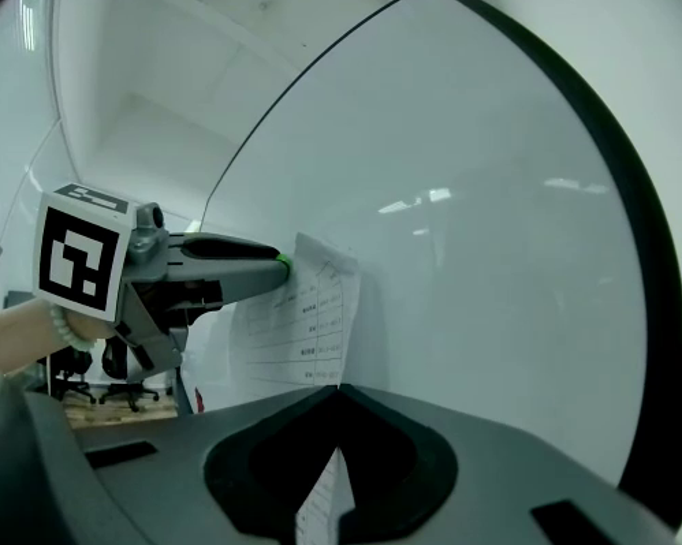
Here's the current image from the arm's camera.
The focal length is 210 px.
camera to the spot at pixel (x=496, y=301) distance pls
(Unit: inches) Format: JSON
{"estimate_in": 3.1}
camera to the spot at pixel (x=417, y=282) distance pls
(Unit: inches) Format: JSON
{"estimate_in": 4.3}
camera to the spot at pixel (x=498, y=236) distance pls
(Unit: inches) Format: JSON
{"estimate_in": 3.3}
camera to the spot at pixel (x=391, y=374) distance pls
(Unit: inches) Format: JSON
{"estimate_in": 4.1}
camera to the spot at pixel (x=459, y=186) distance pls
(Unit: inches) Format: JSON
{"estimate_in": 4.1}
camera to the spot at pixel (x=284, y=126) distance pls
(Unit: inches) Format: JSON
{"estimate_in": 13.7}
